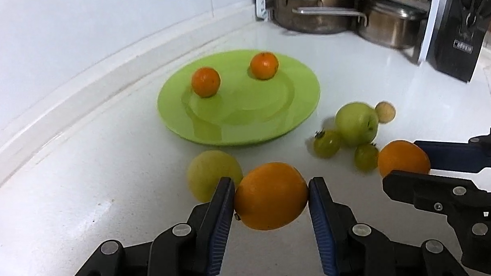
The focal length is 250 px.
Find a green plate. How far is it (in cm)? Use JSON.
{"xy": [250, 105], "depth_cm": 32.3}
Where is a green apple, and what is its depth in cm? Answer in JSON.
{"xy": [209, 171], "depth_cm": 19.5}
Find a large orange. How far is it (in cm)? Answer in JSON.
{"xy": [270, 202], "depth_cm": 10.8}
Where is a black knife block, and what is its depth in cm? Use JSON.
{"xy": [464, 28], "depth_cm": 34.0}
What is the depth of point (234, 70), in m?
0.390
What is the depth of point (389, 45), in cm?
48.1
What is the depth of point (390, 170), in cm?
13.4
